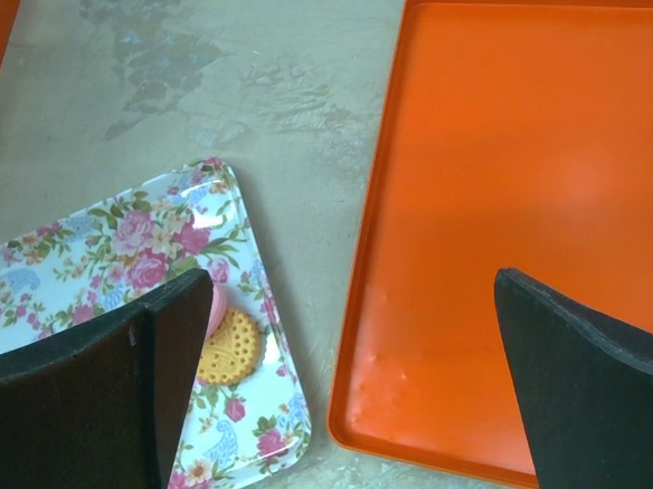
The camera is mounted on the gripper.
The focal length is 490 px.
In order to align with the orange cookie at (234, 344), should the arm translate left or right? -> left
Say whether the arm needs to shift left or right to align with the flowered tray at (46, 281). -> left
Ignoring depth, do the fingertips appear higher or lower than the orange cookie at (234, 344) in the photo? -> higher
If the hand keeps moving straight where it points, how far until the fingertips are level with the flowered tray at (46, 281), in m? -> 0.107 metres
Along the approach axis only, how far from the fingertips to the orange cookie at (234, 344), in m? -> 0.049 metres
